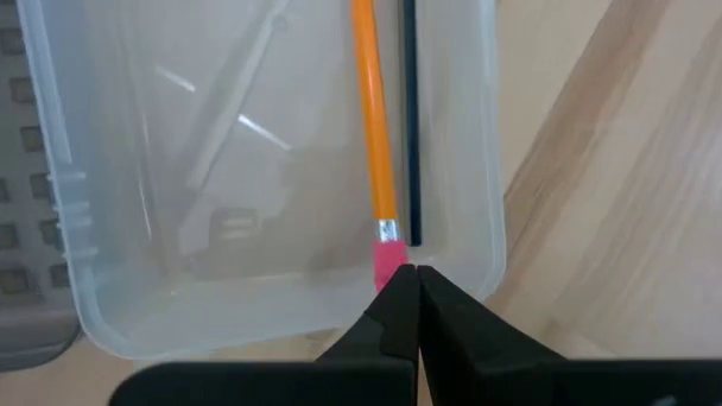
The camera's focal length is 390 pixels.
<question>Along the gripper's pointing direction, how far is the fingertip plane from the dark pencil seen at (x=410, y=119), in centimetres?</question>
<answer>5.9 cm.</answer>
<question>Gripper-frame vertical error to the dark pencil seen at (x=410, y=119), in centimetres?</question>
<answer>Up: 4.0 cm.</answer>
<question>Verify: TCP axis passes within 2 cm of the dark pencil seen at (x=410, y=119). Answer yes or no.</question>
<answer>No.</answer>
